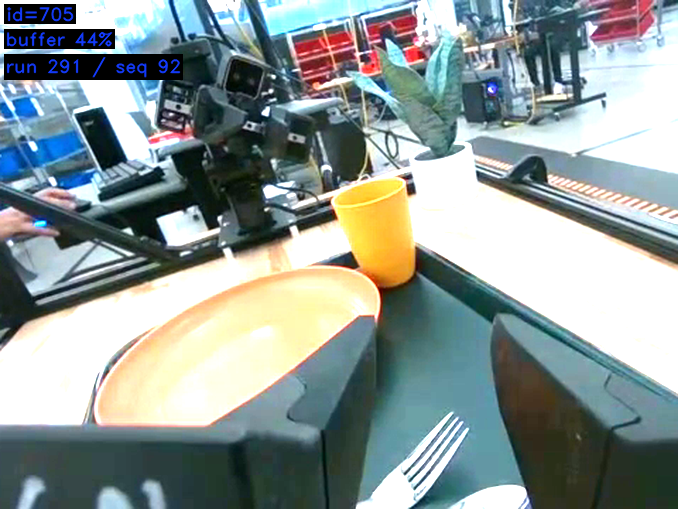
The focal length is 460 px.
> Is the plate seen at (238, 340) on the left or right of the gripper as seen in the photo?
left
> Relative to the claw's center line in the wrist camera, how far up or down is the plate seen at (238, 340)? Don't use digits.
down: seven inches
